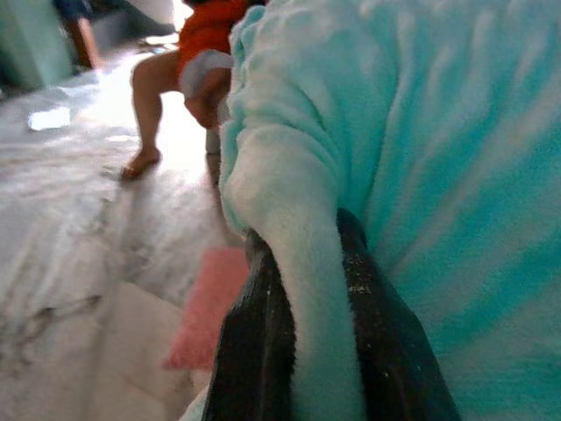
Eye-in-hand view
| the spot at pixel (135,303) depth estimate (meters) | 0.971 |
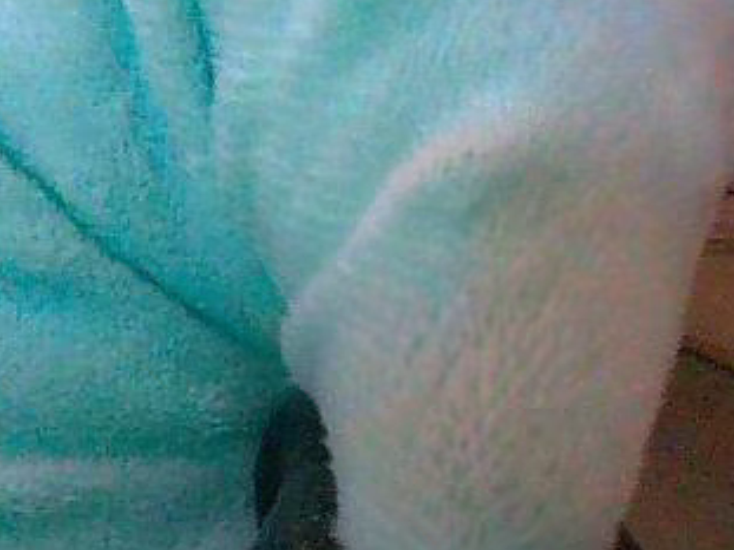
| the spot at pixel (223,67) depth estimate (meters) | 0.081 |
